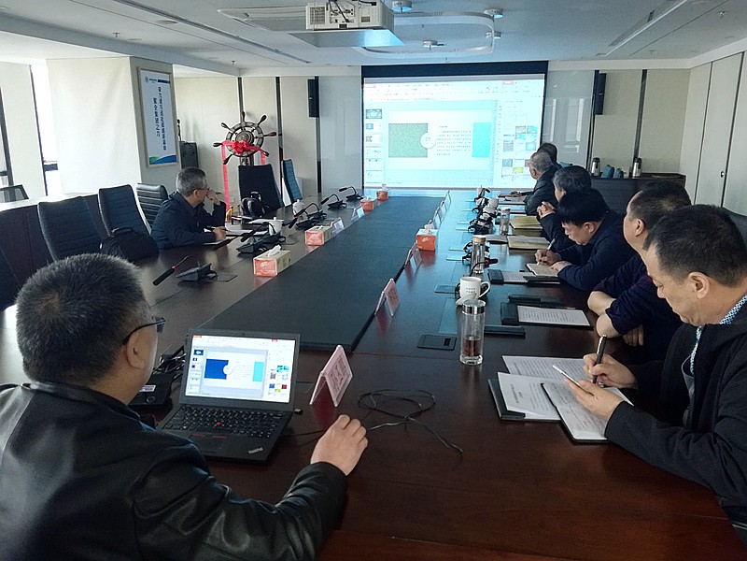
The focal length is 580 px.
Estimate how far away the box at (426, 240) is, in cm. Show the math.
Edges: (426, 228), (426, 251)
Physical span ~ 13.9 cm
Span in the image = 251 - 228 = 23 px
Distance = focal length * physical span / span in the image = 580 * 13.9 / 23 = 350.5 cm
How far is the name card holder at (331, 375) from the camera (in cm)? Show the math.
Edges: (341, 345), (310, 405)
Physical span ~ 18.7 cm
Span in the image = sqrt((341 - 310)**2 + (405 - 345)**2) = 68 px
Distance = focal length * physical span / span in the image = 580 * 18.7 / 68 = 159.5 cm
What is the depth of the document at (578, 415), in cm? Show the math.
Edges: (550, 402), (629, 402)
Physical span ~ 20.4 cm
Span in the image = 629 - 550 = 79 px
Distance = focal length * physical span / span in the image = 580 * 20.4 / 79 = 149.8 cm
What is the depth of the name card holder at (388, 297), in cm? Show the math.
Edges: (389, 279), (378, 314)
Physical span ~ 15.2 cm
Span in the image = sqrt((389 - 378)**2 + (314 - 279)**2) = 37 px
Distance = focal length * physical span / span in the image = 580 * 15.2 / 37 = 238.3 cm
